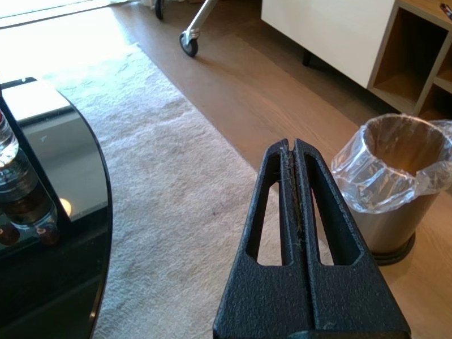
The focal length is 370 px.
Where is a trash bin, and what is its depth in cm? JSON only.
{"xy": [403, 158], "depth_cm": 88.0}
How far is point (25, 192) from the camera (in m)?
0.455
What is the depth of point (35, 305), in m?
0.361
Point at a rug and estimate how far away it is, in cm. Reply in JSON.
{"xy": [182, 176], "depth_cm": 107.7}
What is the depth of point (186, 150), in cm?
115.1
